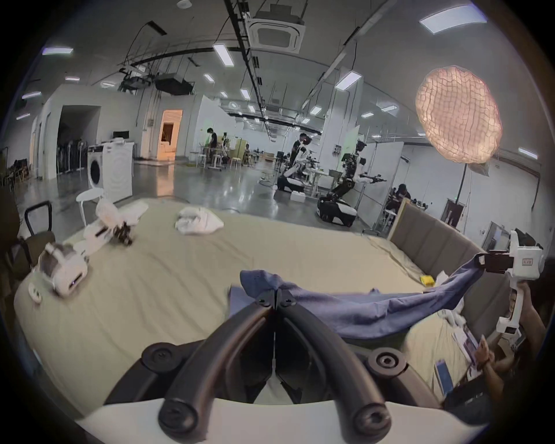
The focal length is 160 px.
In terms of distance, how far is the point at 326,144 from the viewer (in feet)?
17.710

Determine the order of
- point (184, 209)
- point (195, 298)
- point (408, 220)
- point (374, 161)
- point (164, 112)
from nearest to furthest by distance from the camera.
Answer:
point (195, 298) → point (184, 209) → point (408, 220) → point (374, 161) → point (164, 112)

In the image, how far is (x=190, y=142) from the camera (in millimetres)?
5577

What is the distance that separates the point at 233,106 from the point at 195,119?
190.7 cm

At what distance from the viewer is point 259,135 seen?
6.461 metres

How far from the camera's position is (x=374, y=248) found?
0.968 m

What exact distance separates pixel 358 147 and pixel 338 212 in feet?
3.947

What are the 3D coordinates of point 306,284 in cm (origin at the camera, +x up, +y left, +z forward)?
(-22.1, -10.3, 56.0)

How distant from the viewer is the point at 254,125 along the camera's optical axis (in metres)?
6.361

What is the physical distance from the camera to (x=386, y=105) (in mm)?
5009

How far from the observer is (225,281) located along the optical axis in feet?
1.583

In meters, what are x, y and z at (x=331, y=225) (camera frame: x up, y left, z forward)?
(-0.040, -0.919, 2.703)

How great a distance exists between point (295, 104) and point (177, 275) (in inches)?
324.35

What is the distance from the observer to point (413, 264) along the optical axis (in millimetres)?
836

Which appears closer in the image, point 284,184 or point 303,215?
point 303,215

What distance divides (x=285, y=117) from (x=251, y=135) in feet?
6.095

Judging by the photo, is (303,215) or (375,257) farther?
(303,215)

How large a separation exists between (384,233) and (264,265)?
10.910ft

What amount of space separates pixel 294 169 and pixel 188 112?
5.281 metres

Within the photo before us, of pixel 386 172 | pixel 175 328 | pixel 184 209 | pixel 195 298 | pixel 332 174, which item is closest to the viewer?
pixel 175 328

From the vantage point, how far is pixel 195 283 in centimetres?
43.6

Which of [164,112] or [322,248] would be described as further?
[164,112]

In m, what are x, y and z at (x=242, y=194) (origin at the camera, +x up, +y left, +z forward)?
(0.576, 0.729, 3.282)
